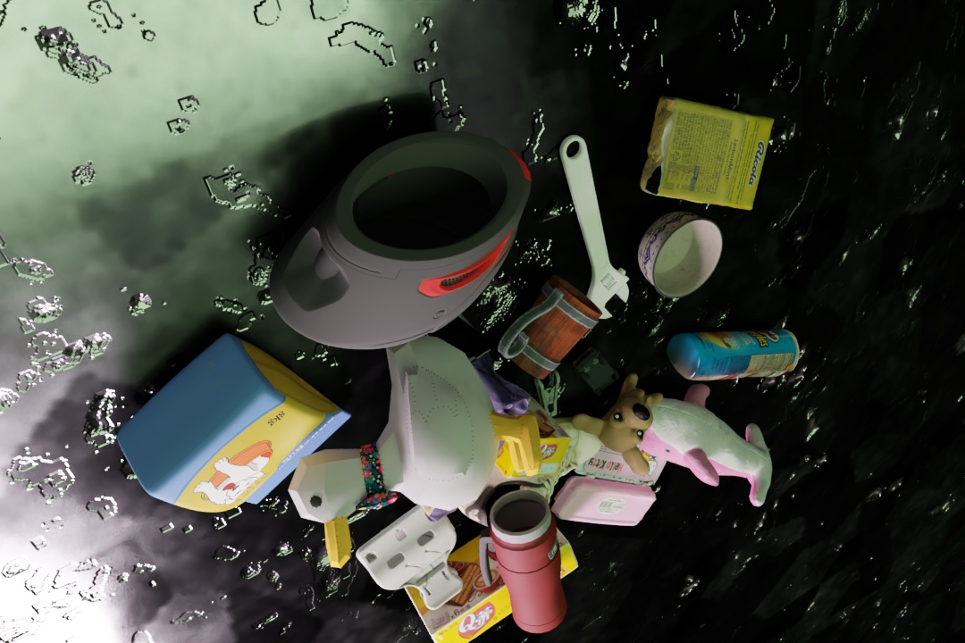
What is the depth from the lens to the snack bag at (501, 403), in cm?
103.7
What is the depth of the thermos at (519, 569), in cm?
108.0
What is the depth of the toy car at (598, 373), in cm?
114.4
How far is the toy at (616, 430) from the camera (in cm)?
117.3
